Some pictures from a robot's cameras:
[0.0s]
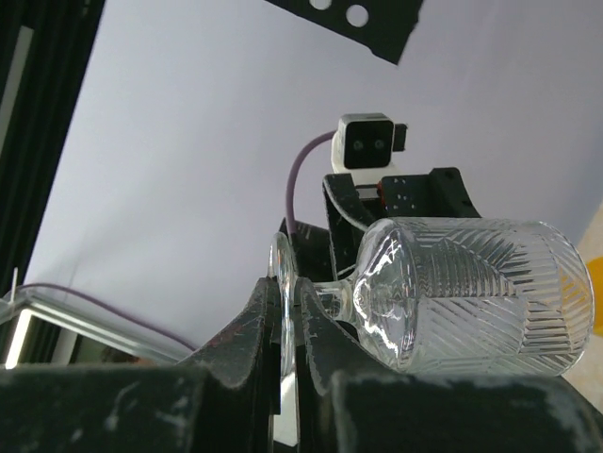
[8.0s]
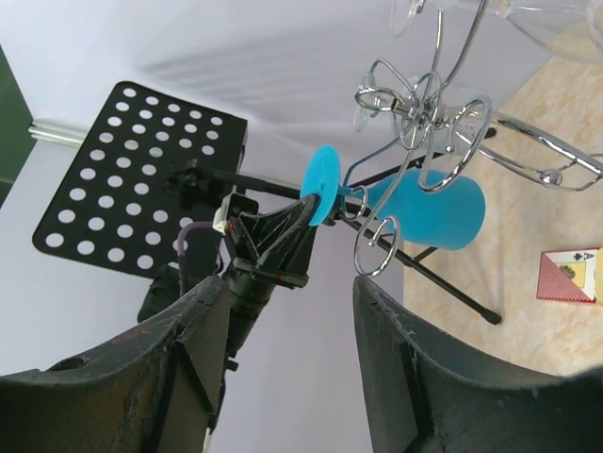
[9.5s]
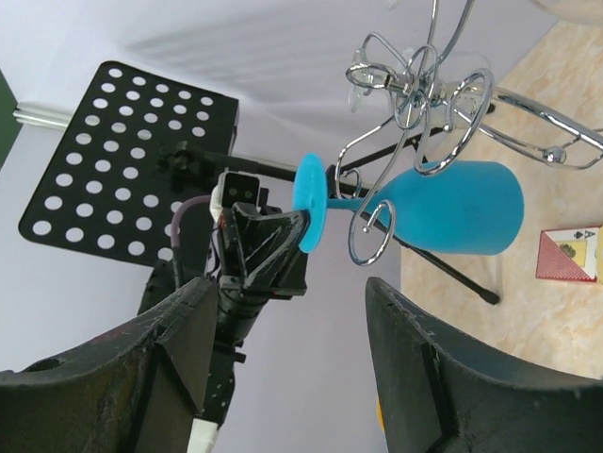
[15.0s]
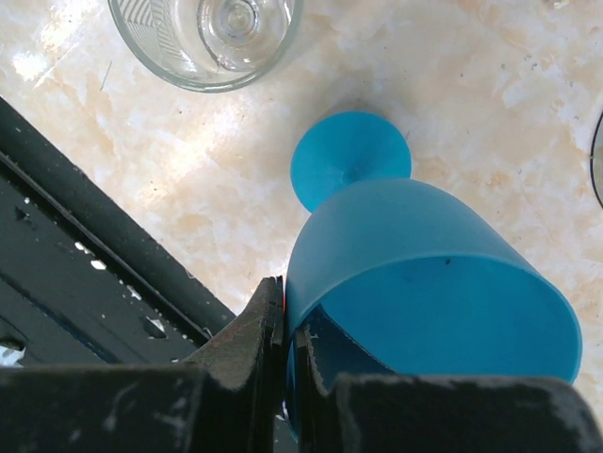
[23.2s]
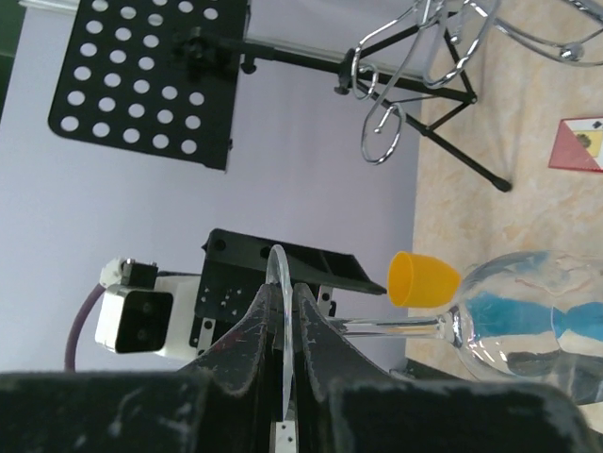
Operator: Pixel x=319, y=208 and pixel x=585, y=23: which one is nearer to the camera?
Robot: pixel x=585, y=23
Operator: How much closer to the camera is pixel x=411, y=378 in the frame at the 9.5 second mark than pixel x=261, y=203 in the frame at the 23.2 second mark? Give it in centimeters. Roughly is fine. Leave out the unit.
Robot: 85
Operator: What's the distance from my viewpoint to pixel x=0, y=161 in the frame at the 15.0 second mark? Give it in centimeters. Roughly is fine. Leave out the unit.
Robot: 27
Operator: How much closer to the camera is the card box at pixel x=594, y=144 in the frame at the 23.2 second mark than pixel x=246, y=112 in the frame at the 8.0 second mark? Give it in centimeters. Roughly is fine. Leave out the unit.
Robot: 38
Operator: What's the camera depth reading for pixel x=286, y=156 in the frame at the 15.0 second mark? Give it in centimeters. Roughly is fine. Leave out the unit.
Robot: 27
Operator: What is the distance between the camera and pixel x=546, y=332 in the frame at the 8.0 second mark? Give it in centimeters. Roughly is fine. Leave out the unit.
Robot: 54
